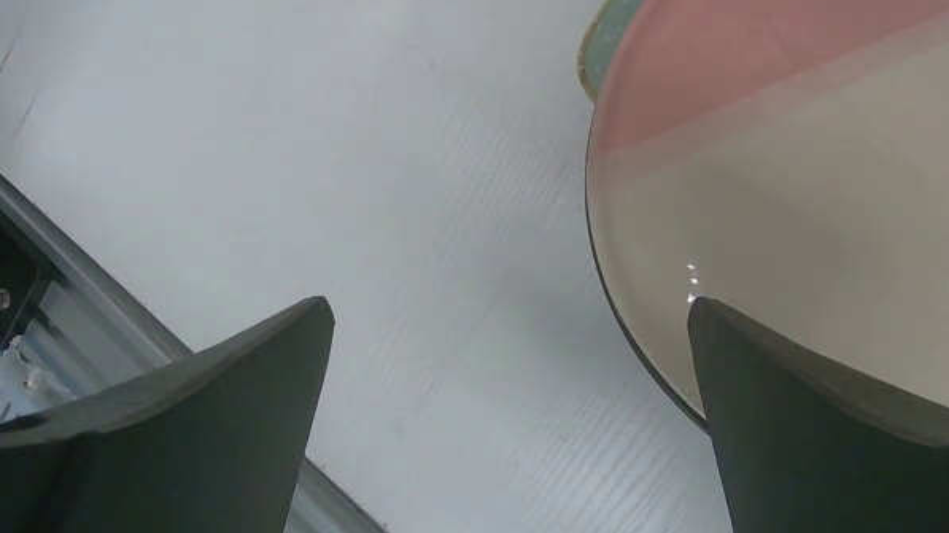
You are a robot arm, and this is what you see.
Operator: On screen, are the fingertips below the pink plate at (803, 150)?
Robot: Yes
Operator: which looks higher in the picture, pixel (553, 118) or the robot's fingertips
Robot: Pixel (553, 118)
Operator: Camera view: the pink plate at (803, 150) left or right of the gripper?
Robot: Right
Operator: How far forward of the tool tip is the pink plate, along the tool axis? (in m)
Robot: 0.075 m
